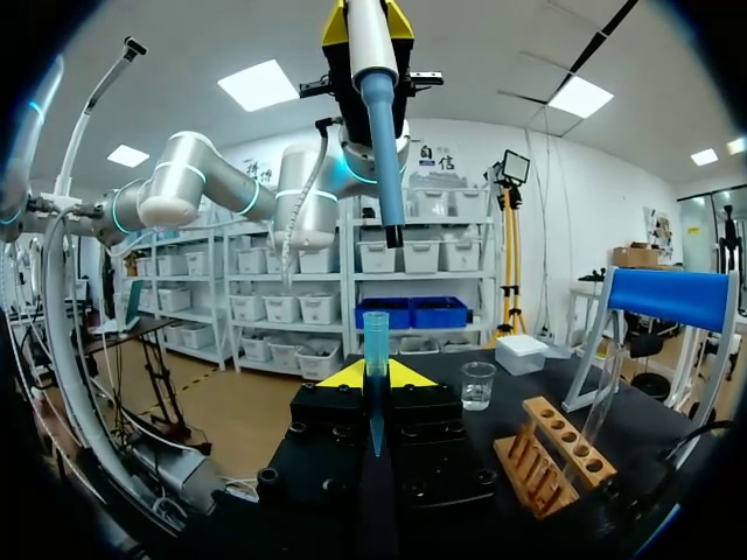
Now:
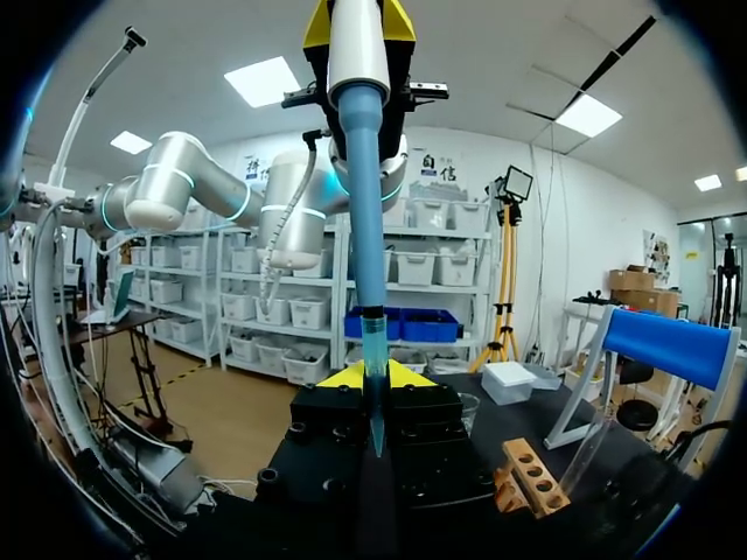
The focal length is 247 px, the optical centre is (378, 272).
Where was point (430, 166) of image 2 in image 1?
[427, 156]
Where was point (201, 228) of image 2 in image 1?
[205, 233]
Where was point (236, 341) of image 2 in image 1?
[248, 342]
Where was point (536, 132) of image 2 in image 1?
[530, 116]
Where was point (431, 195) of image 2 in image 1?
[431, 184]
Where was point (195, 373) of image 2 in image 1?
[209, 378]
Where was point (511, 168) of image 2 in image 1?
[508, 152]
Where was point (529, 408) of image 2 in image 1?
[543, 377]
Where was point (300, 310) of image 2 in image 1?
[310, 306]
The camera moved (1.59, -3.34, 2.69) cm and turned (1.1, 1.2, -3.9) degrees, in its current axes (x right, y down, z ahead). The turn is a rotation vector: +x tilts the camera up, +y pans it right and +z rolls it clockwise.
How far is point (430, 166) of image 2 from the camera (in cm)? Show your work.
In image 1: (427, 156)
Lens distortion: too large to triangulate
Estimated depth ≈ 232.5 cm
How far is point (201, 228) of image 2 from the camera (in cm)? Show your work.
In image 1: (205, 233)
Lens distortion: too large to triangulate
Estimated depth ≈ 197.5 cm
